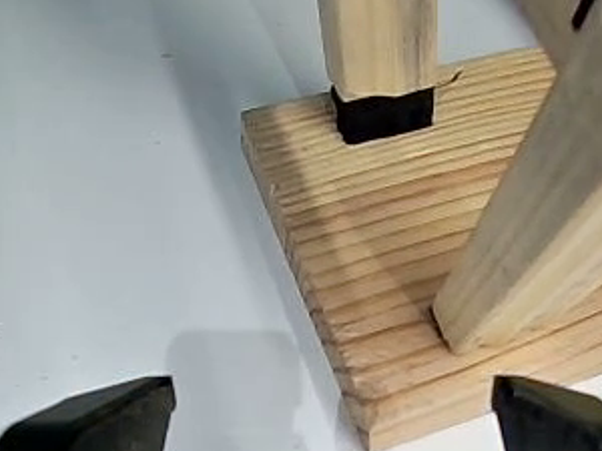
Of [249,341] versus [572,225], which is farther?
[249,341]

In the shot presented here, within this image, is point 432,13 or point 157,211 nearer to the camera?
point 432,13

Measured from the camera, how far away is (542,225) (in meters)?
0.110

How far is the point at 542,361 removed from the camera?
6.95 inches

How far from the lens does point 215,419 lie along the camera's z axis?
0.632ft

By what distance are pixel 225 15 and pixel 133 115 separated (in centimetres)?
7.6

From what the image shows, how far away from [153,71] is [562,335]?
0.676 ft

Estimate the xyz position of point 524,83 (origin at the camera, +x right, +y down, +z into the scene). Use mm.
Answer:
(89, -56, 253)

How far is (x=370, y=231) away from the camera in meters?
0.205

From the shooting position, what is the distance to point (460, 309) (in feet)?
0.529

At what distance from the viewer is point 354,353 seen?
0.177 metres

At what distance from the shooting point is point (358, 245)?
0.202m

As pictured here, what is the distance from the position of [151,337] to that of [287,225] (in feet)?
0.199

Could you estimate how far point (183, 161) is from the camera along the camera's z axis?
0.259 metres

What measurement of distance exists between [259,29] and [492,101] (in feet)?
0.396

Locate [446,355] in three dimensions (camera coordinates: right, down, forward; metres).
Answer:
(0.043, 0.038, 0.175)

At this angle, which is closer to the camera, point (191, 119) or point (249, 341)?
point (249, 341)

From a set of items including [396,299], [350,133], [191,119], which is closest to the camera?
[396,299]

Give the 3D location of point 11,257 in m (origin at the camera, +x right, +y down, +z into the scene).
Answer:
(-0.103, 0.013, 0.232)

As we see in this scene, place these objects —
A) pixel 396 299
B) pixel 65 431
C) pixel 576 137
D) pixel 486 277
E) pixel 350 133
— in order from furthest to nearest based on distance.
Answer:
pixel 350 133 → pixel 396 299 → pixel 486 277 → pixel 576 137 → pixel 65 431

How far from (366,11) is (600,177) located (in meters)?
0.117

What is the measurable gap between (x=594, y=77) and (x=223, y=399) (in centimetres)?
15.0

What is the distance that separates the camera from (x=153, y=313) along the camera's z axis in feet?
0.711
